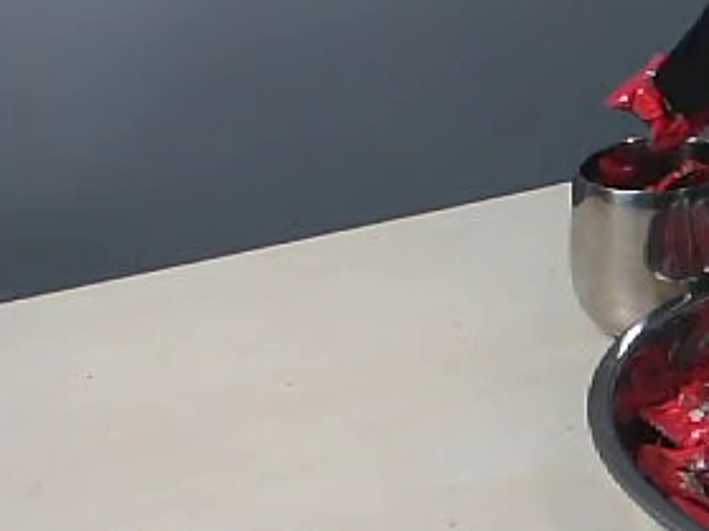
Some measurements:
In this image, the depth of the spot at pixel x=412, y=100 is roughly 39 inches.
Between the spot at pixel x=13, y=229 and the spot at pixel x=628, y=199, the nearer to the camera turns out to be the spot at pixel x=628, y=199.
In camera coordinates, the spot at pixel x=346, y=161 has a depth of 40 inches.
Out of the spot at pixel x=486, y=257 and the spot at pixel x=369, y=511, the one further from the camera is the spot at pixel x=486, y=257.
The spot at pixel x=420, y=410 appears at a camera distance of 22 inches.
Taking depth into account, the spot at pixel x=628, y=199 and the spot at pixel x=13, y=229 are 22 inches apart.
